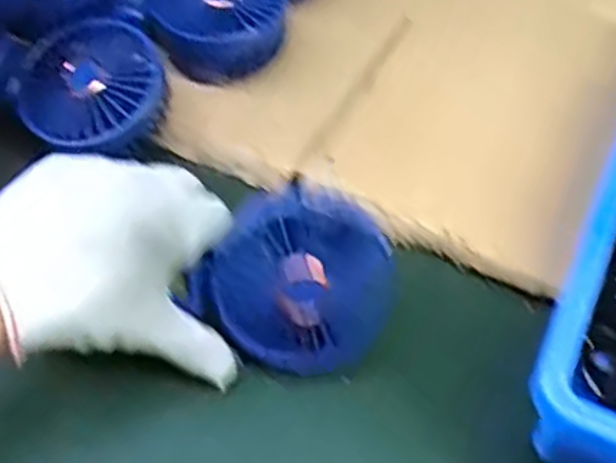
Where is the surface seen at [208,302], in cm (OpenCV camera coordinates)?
(-4.9, 3.5, 40.3)

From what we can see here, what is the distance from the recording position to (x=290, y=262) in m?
0.388

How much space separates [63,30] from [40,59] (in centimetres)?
2.3

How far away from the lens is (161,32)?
0.514 m

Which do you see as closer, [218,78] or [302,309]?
[302,309]

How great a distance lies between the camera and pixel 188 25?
0.523 metres

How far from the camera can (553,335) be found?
0.356 metres

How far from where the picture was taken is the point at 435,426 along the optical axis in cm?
44.7

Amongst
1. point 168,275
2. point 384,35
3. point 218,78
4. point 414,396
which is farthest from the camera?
point 384,35

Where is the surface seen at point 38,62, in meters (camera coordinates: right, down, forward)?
(-0.167, -0.104, 0.510)

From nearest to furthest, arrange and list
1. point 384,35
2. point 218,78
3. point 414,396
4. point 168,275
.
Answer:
point 168,275
point 414,396
point 218,78
point 384,35

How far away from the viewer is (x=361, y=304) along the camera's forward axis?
40.1cm

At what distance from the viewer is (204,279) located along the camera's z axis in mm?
395

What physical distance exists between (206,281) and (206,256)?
1.3 centimetres

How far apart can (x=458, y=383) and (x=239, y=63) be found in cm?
23.8

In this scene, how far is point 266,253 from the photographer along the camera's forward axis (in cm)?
38.7

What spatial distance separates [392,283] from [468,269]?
84 millimetres

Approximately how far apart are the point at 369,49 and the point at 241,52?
98 millimetres

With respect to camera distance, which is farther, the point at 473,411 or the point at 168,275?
the point at 473,411

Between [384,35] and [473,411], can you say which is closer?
[473,411]

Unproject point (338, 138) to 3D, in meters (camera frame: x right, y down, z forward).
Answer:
(0.019, -0.059, 0.525)

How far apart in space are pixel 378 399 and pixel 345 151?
0.533ft

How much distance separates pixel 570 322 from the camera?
36.0 cm
